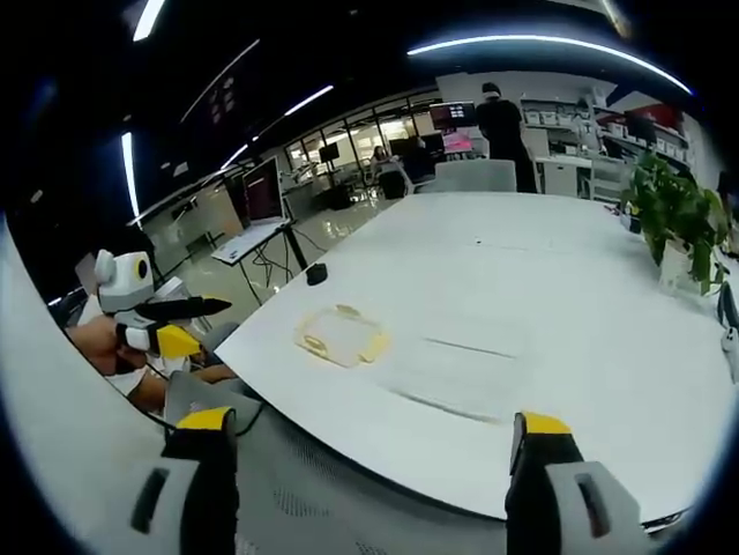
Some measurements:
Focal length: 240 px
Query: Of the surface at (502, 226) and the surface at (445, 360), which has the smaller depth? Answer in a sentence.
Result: Of the surface at (502, 226) and the surface at (445, 360), the camera is closer to the surface at (445, 360).
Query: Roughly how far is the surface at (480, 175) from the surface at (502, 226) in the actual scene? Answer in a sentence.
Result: The segment joining the surface at (480, 175) and the surface at (502, 226) has a length of 542 mm.
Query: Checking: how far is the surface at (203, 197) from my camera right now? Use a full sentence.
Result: The camera's distance to the surface at (203, 197) comes out to 4193 mm.
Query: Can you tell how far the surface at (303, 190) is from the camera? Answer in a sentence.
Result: In camera coordinates, the surface at (303, 190) has a depth of 4603 mm.
